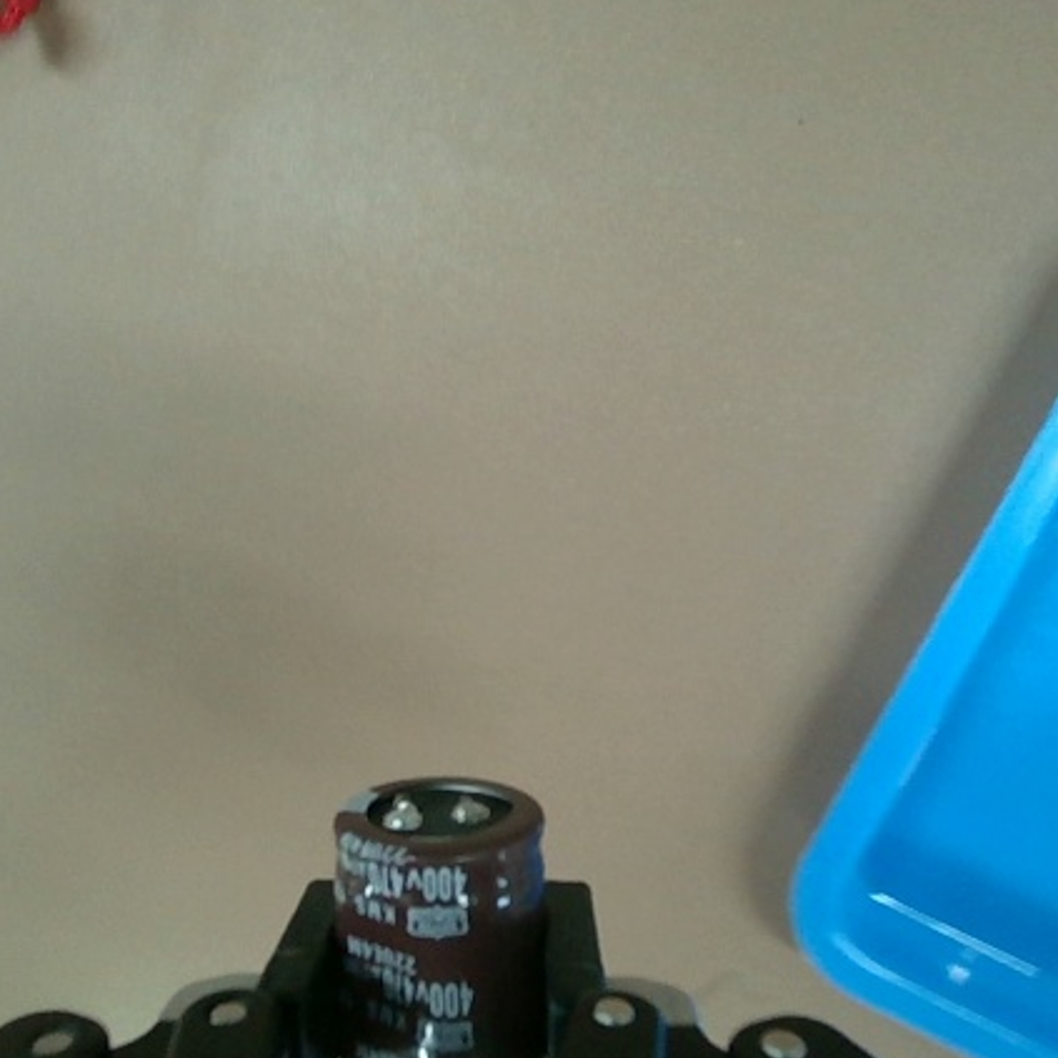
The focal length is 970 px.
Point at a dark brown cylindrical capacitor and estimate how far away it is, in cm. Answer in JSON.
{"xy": [438, 856], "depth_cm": 12.6}
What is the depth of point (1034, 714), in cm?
31.4
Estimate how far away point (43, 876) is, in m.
0.410
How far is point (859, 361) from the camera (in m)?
0.310
